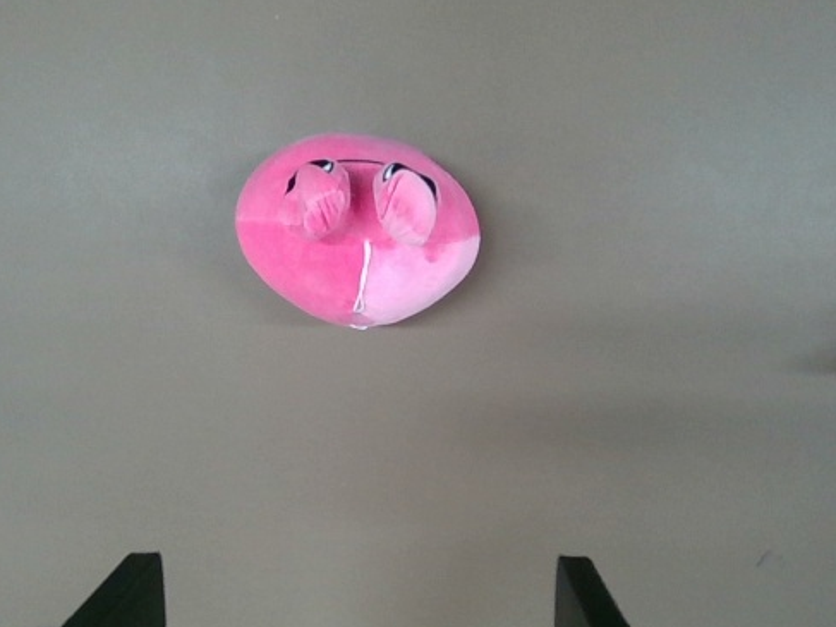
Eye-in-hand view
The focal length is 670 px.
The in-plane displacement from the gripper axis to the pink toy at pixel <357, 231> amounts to 2.0 cm left and 11.3 cm up.
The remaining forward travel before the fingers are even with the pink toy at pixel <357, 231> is 30.2 cm.
